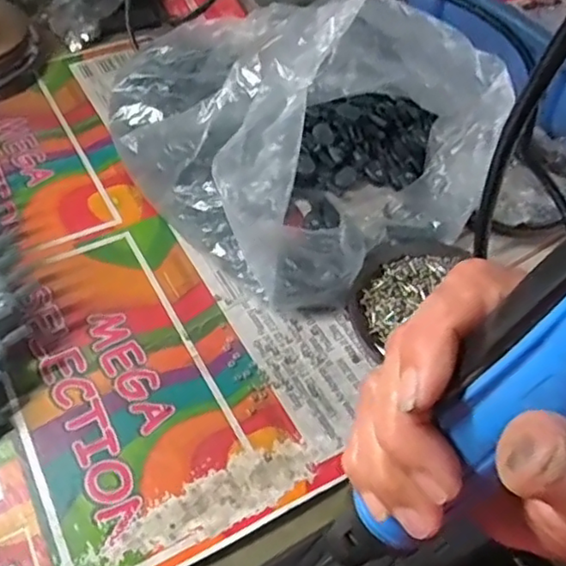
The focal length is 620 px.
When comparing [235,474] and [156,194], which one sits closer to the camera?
[235,474]

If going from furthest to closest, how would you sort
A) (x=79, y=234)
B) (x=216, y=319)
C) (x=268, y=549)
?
(x=79, y=234)
(x=216, y=319)
(x=268, y=549)

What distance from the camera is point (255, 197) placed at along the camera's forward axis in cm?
39.4

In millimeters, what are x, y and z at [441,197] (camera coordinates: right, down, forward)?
(112, -61, 440)

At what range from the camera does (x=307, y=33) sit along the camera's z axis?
0.37m

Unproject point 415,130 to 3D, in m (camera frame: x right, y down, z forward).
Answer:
(0.107, -0.124, 0.505)

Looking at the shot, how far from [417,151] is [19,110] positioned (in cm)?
33.6

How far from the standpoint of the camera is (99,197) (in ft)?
1.50

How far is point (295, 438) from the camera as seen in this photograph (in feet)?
1.12

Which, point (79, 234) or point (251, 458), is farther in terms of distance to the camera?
point (79, 234)

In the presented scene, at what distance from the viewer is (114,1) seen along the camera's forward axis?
597 mm

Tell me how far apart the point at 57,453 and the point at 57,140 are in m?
0.28

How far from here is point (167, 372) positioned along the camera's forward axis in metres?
0.37

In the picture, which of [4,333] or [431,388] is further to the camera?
[4,333]

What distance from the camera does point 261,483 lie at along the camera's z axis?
12.75 inches

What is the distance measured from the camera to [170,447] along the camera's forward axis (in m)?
0.34

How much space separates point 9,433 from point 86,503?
0.06m

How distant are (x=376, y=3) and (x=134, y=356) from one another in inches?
10.31

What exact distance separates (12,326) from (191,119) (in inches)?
7.29

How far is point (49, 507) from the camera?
1.019ft

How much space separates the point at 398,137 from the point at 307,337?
20.4cm

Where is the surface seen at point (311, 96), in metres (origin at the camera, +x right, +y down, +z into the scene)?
(0.022, -0.147, 0.488)

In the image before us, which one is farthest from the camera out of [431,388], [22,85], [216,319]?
[22,85]
